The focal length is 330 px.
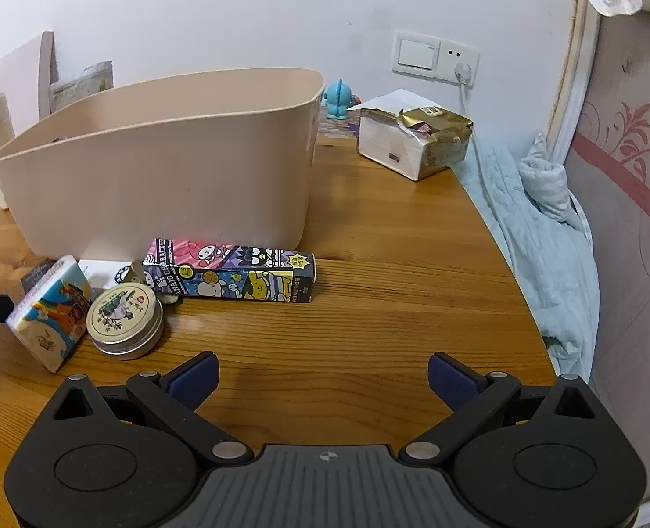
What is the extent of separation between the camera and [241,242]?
21.5 centimetres

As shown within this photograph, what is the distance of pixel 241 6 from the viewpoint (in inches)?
18.57

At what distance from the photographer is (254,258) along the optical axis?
20.8 centimetres

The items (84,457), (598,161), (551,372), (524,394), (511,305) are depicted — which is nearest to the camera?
(84,457)

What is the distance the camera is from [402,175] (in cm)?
37.8

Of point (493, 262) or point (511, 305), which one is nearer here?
point (511, 305)

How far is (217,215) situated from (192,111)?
215 millimetres

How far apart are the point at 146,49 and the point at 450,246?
2.300 ft

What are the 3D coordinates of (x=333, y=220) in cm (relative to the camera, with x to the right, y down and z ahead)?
(0.8, -4.0, 29.6)

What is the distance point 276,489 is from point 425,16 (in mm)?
702

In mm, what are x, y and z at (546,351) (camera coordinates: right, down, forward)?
(160, 62, 192)

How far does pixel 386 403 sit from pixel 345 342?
47mm

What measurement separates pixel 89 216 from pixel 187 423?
0.652 ft

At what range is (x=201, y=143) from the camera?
160 mm

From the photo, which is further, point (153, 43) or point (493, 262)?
point (153, 43)

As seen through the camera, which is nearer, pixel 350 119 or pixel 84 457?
pixel 84 457

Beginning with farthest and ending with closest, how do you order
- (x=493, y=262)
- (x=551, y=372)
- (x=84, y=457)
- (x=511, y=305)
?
(x=493, y=262) → (x=511, y=305) → (x=551, y=372) → (x=84, y=457)

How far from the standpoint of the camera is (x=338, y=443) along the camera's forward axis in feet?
0.486

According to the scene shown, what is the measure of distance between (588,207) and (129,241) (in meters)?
0.763

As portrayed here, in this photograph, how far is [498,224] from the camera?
41.3 cm

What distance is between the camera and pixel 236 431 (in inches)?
5.88

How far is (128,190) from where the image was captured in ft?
0.576

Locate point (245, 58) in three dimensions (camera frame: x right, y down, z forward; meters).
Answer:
(-0.158, -0.411, 0.545)
